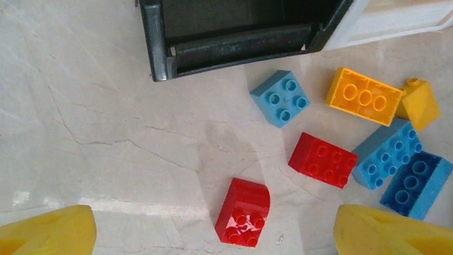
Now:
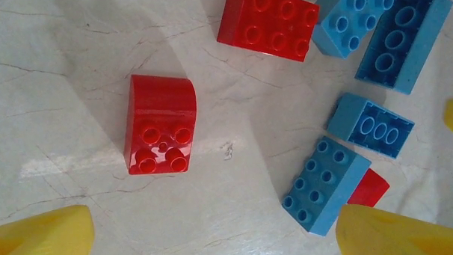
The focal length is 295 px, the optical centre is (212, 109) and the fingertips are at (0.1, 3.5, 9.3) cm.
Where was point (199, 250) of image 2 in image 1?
out of view
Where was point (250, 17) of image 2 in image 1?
[314, 159]
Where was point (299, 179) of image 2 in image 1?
out of view
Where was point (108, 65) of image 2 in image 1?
[221, 170]
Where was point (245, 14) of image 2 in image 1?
[311, 157]
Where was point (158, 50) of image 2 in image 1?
[252, 165]
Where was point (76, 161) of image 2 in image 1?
[186, 225]
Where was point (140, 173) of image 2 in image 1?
[228, 242]
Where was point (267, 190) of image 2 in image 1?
out of view
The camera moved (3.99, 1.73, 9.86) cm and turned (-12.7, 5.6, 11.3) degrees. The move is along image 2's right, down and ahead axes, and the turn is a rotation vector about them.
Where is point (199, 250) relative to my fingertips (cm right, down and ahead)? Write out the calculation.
In image 1: out of view, so can't triangulate
Estimated depth ≈ 20.7 cm
Right of the camera = (x − centre x) × depth / focal length = (199 − 212) × 20.7 / 295 = -0.9 cm
Down from the camera = (y − centre y) × depth / focal length = (250 − 109) × 20.7 / 295 = 9.9 cm
From the fingertips = (right, down, depth) − fingertips = (-0.9, 9.9, 20.7) − (0.1, 3.5, 9.3) = (-1.0, 6.4, 11.4) cm
Between the fingers? no
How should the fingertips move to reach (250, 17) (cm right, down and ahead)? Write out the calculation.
In image 1: (314, 159)
Lens distortion: small
Corrected for the turn = (314, 159) rotated by (12.7, -5.6, -11.3) degrees = (283, 76)
Disparity in y = 76 − 17 = 59 px
Pixels from centre = 76 − 109 = -33 px
Depth = (focal length × move down − pixels from centre × move ahead) / disparity = (295 × 1.73 − (-33) × 9.86) / 59 = (510.35 − (-325.38)) / 59 = 835.73 / 59 = 14.2 cm
Right of the camera = (x − centre x) × depth / focal length = (250 − 212) × 14.2 / 295 = 1.8 cm
Down from the camera = (y − centre y) × depth / focal length = (17 − 109) × 14.2 / 295 = -4.4 cm
From the fingertips = (right, down, depth) − fingertips = (1.8, -4.4, 14.2) − (0.1, 3.5, 9.3) = (1.7, -7.9, 4.9) cm
Between the fingers? no
